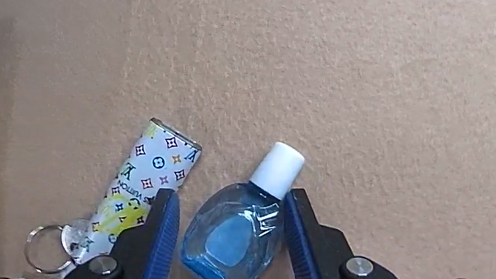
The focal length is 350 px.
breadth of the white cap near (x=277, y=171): 1.3 centimeters
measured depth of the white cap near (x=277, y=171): 11.6 centimeters
